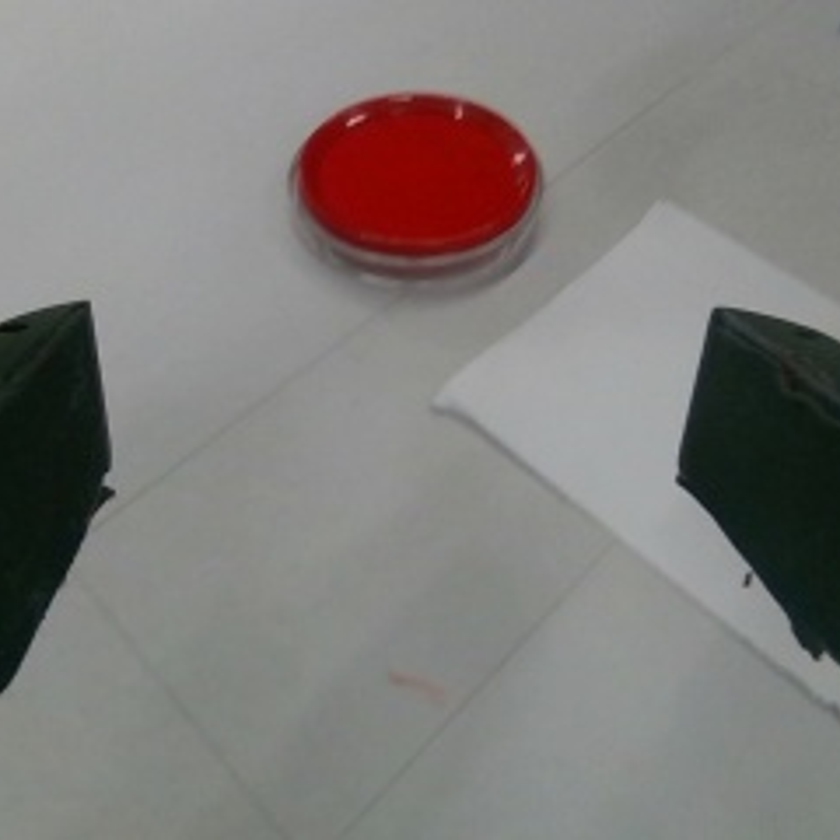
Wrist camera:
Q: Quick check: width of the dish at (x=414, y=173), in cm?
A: ~7.6 centimetres.
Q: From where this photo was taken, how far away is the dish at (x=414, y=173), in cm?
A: ~23.9 centimetres.
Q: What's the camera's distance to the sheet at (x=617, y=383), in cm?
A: ~20.7 centimetres.
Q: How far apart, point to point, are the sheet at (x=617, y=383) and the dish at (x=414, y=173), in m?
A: ~0.092 metres.
